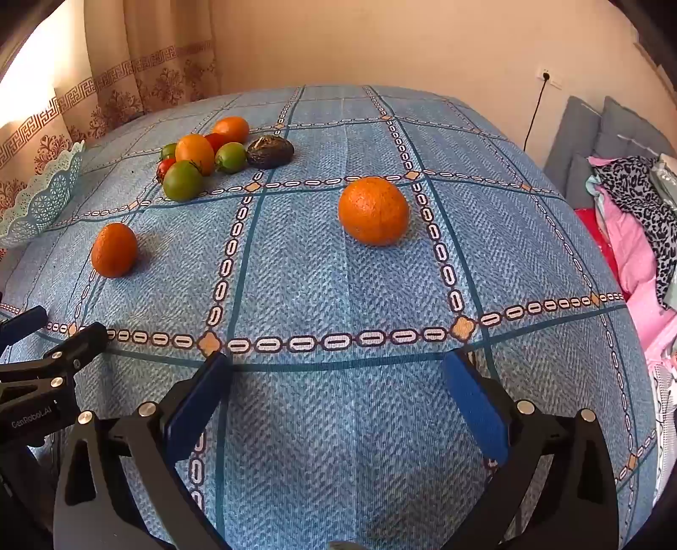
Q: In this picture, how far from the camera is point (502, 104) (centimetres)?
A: 82.1cm from the camera.
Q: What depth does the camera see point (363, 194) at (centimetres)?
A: Point (363, 194) sits about 12.6cm away.
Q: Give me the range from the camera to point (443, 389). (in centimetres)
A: Approximately 10.1cm.
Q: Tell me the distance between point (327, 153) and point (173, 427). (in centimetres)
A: Just about 23.2cm.
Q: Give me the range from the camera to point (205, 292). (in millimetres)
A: It's 133mm away.
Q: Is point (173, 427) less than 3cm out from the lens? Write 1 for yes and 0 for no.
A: 0
